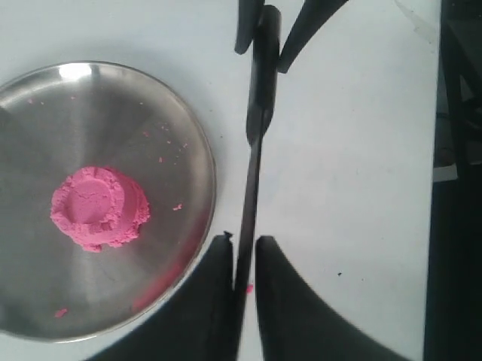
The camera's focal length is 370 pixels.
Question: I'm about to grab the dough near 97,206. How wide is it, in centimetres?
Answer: 8.1

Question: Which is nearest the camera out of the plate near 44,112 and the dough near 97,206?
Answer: dough

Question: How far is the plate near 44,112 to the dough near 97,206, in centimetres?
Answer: 13.3

